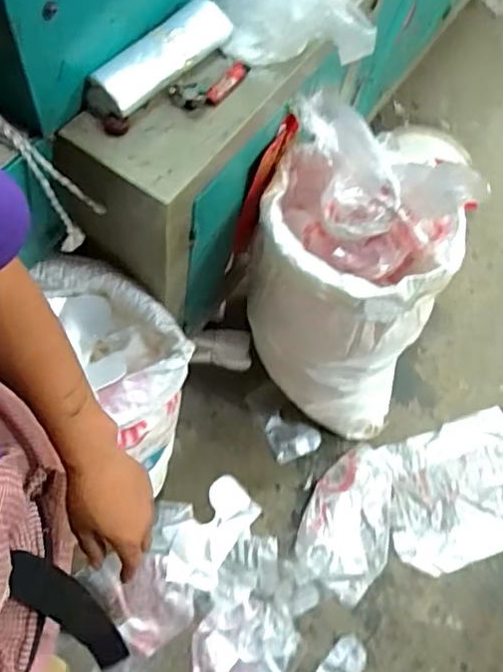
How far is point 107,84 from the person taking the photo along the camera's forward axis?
2.094 feet

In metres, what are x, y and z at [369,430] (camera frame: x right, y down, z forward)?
(0.259, 0.205, 1.303)

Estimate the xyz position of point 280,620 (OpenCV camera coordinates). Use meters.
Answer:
(0.053, 0.556, 1.168)

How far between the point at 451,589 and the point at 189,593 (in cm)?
53.7

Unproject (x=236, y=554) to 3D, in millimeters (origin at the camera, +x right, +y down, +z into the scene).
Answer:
(-34, 442, 1195)

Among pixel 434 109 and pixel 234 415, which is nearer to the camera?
pixel 234 415

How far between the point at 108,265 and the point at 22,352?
444 millimetres

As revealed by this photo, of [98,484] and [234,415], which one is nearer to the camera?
[98,484]

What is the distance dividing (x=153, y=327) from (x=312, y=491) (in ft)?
2.041

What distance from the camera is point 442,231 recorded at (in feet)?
2.501

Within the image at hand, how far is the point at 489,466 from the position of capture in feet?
4.380

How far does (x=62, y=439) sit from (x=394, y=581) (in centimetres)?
99.9

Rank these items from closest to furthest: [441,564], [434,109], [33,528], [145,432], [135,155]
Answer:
[33,528] < [135,155] < [145,432] < [441,564] < [434,109]

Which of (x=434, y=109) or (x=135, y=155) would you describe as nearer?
(x=135, y=155)

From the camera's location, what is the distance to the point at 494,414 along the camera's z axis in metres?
1.378

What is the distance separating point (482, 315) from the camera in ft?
4.825

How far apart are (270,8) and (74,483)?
2.016 feet

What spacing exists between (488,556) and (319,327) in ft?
2.319

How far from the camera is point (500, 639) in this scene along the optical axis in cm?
121.3

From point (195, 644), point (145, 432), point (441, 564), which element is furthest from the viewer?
point (441, 564)

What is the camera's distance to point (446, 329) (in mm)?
1445

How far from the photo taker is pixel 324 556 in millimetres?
1206

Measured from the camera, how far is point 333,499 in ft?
4.158
